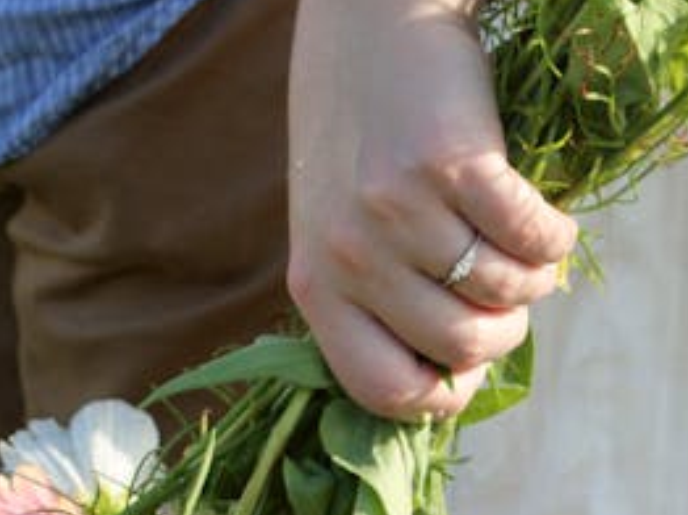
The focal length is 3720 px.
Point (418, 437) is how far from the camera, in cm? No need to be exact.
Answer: Depth: 115 cm.
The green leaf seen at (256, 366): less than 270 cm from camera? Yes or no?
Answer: Yes
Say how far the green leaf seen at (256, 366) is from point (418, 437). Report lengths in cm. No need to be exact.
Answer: My estimate is 5 cm.
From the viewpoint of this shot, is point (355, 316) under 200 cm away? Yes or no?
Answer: Yes
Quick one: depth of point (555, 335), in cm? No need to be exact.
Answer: Depth: 131 cm.
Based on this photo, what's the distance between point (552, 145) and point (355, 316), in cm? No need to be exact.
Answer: Just about 8 cm.
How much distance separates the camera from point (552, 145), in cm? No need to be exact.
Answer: Depth: 112 cm.
